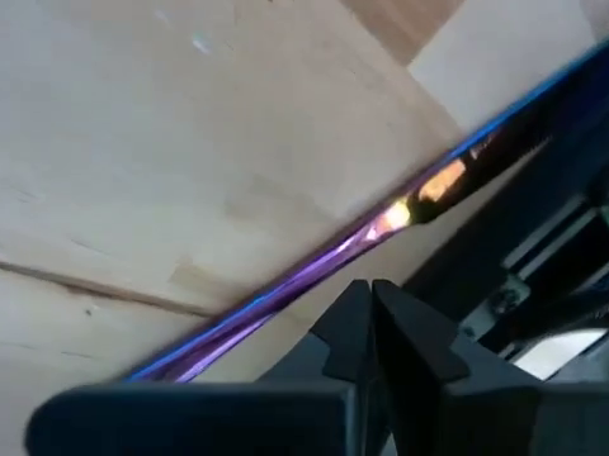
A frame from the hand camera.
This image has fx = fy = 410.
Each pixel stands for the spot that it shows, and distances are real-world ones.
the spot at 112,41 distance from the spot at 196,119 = 23 millimeters
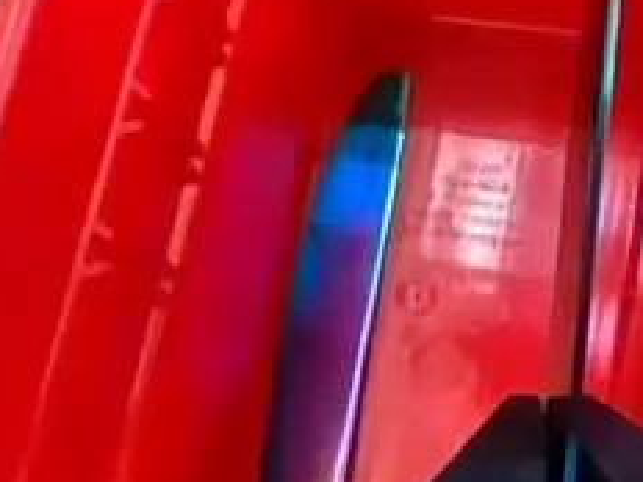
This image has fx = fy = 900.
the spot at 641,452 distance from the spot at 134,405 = 96 millimeters
